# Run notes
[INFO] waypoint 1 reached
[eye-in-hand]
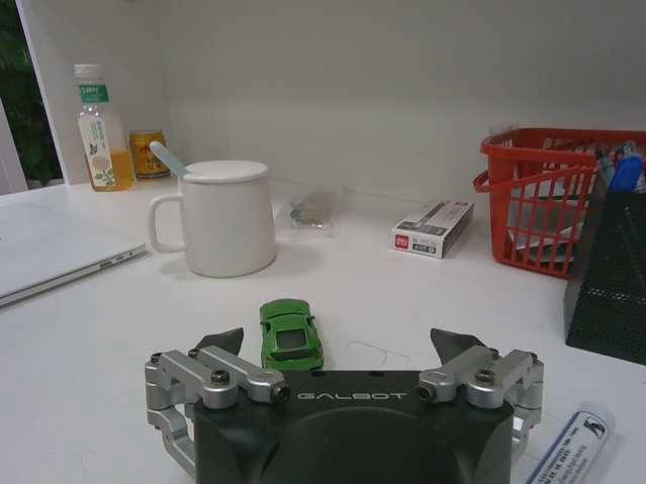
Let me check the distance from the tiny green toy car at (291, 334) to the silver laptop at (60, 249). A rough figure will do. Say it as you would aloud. thirty-two centimetres
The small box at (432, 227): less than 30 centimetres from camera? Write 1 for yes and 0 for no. 0
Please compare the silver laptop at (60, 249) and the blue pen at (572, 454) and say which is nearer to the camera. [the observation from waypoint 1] the blue pen
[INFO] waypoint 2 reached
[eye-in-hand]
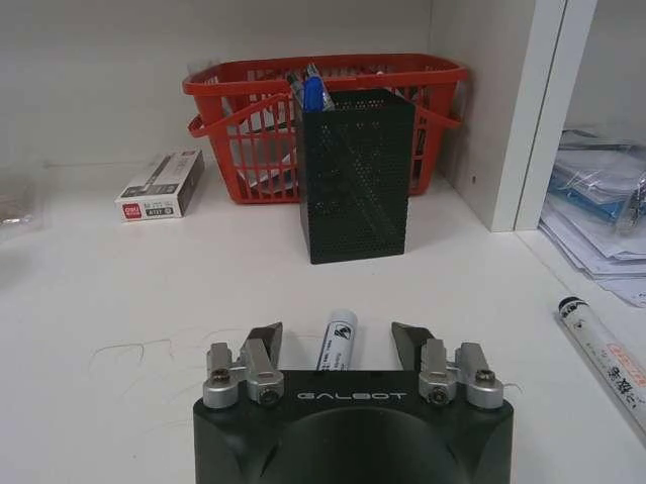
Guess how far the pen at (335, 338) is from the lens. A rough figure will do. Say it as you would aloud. twenty-one centimetres
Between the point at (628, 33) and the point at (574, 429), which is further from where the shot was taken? the point at (628, 33)
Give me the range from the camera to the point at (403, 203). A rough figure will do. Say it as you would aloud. twenty-eight centimetres
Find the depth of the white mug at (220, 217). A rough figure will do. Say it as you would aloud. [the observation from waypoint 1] thirty-five centimetres
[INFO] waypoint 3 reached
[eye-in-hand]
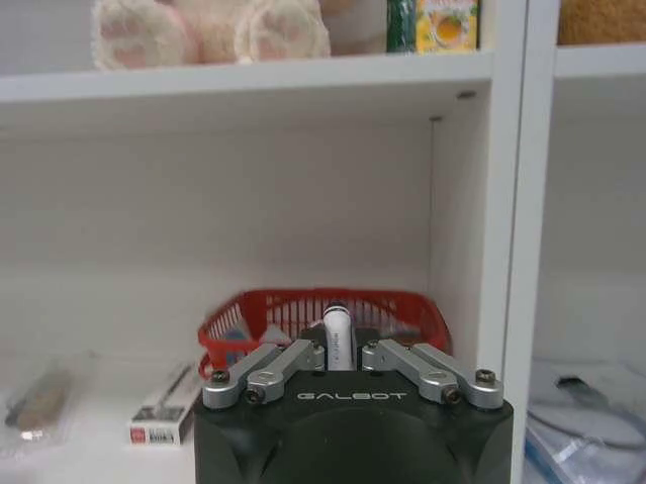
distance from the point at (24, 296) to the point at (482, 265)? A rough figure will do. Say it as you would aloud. sixty-five centimetres
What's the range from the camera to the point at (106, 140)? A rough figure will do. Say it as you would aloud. fifty-four centimetres
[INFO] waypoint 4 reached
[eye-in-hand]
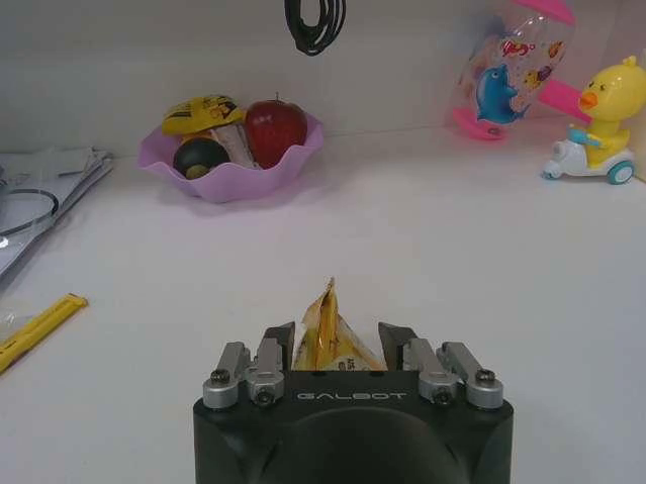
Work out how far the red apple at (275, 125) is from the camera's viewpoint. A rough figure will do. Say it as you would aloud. forty-six centimetres
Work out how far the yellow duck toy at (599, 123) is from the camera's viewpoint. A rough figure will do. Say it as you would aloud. forty-one centimetres
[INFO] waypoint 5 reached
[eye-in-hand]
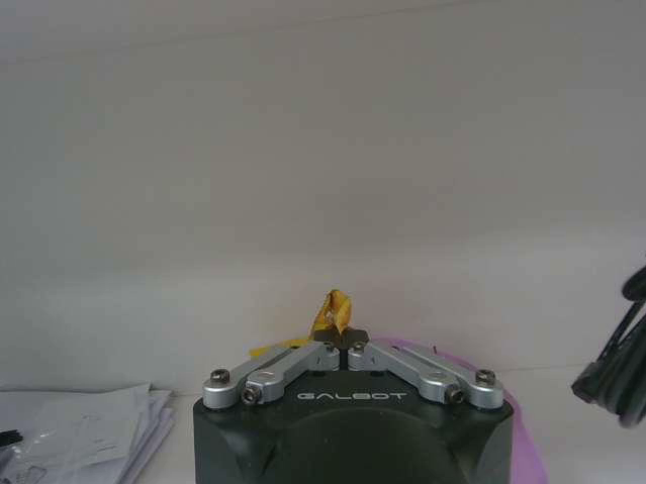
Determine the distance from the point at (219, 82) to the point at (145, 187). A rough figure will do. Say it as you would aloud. thirteen centimetres
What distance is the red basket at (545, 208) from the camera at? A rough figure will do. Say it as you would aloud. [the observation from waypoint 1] thirty-four centimetres
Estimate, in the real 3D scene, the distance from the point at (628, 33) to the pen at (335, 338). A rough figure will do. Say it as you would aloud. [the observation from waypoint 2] fifty-three centimetres
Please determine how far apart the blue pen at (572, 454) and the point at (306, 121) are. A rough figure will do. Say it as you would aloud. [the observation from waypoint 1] fifty-nine centimetres
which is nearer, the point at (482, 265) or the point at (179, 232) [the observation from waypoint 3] the point at (482, 265)
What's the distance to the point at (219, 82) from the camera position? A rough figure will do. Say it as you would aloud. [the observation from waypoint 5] thirty-six centimetres
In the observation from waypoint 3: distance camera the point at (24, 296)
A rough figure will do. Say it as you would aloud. fifty-nine centimetres
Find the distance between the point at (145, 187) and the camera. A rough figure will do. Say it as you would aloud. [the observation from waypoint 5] thirty-nine centimetres
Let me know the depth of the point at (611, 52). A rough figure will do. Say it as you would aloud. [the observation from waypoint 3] twenty-five centimetres
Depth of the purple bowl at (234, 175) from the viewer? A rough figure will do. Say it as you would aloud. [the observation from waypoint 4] thirty-nine centimetres
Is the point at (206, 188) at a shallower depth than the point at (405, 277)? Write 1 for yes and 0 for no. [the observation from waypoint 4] 0
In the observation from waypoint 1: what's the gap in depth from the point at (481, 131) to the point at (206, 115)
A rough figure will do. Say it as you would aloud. twenty-nine centimetres
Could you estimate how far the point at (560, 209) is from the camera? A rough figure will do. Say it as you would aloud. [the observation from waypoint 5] thirty-nine centimetres
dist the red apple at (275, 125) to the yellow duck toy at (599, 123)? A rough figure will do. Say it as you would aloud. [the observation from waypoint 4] thirty-four centimetres
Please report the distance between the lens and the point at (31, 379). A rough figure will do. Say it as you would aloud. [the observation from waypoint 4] twenty-six centimetres
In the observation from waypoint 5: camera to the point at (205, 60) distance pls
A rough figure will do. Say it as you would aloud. thirty-five centimetres
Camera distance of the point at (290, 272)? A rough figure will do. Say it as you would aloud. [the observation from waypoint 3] fifty-four centimetres
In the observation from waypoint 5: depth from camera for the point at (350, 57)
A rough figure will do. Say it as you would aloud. thirty-four centimetres
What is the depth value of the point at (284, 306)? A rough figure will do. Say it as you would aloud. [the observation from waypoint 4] thirty centimetres
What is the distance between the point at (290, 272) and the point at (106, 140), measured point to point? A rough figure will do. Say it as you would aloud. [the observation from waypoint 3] thirty-one centimetres
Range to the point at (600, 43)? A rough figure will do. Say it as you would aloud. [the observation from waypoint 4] fifty-seven centimetres
